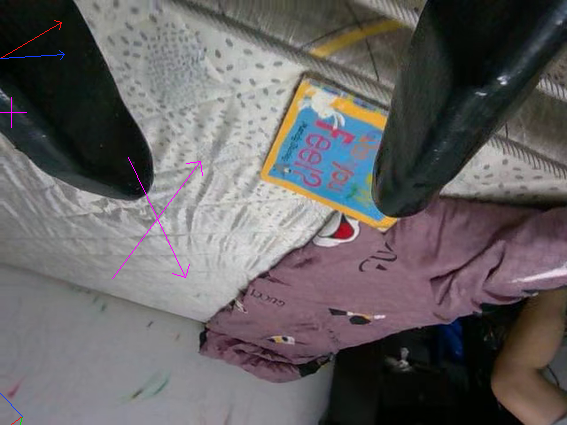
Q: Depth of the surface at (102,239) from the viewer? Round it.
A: about 86 cm
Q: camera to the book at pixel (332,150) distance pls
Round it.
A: about 40 cm
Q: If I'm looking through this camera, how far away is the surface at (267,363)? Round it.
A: about 140 cm
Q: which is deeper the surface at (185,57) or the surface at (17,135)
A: the surface at (185,57)
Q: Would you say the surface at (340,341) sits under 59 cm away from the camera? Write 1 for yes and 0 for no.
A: 0
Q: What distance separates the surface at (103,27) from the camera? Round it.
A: about 34 cm
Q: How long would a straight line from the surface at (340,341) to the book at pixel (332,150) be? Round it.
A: about 84 cm
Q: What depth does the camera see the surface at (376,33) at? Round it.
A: about 32 cm
